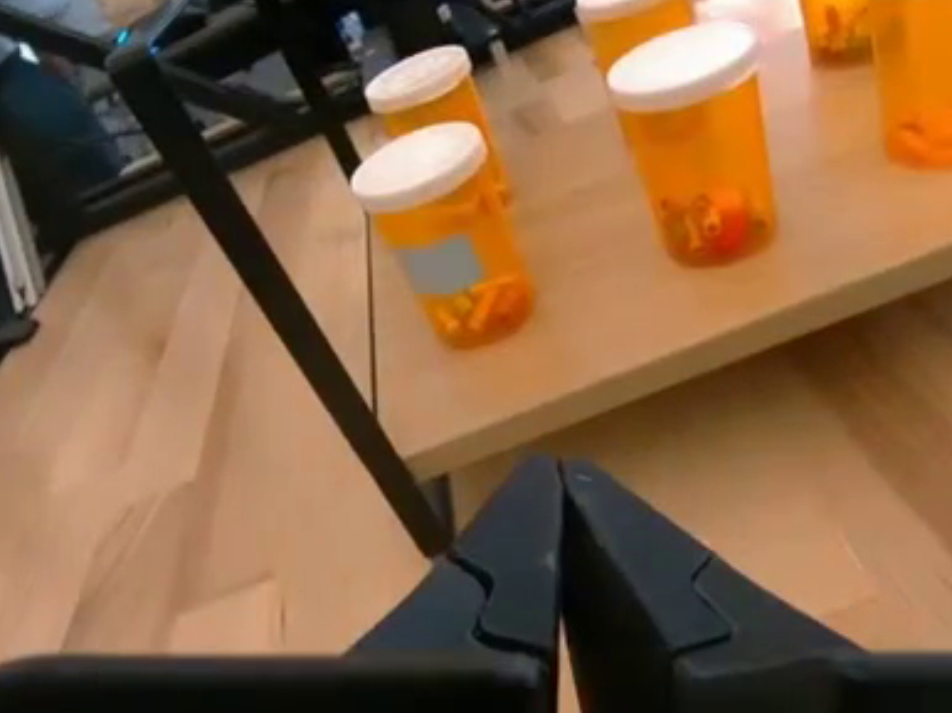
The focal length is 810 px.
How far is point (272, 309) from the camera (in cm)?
21.4
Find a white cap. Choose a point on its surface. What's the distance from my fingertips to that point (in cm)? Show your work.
Where the fingertips would meet: pixel (566, 484), depth ≈ 10.9 cm
White cap: pixel (425, 166), depth ≈ 25.2 cm
Forward = object depth − fingertip depth = 25.2 − 10.9 = 14.3 cm
Right of the fingertips ≈ -3.0 cm
Down from the fingertips ≈ -7.5 cm
Straight-line distance = √(forward² + right² + down²) = √(14.3² + (-3.0)² + (-7.5)²) = 16.4 cm
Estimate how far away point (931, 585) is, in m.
0.208
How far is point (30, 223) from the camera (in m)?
0.707
